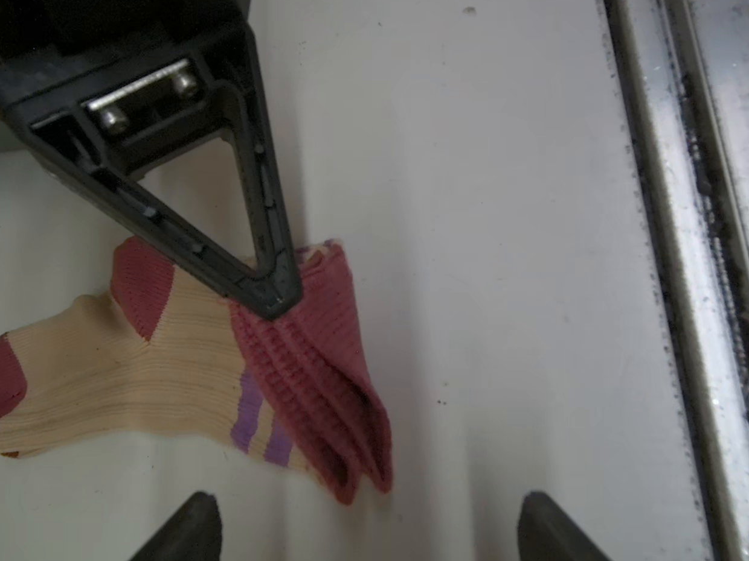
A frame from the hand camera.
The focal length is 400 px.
> If an editor dragged the two together until they overlapped, respecting occlusion by depth, which of the sock @ (x=144, y=381) or the metal rail @ (x=732, y=300) would stay fully visible?
the metal rail
> Starting at the sock @ (x=144, y=381) in the picture, which direction, right or left, leads horizontally to the metal rail @ (x=732, y=300)?
right
> If you rotated the image a half turn, which side of the sock @ (x=144, y=381) would the metal rail @ (x=732, y=300) be on, left or right?
left
> If the gripper always grabs whichever remaining object is closest to the camera, would it grab the metal rail @ (x=732, y=300) earlier than the sock @ (x=144, y=381)?
yes
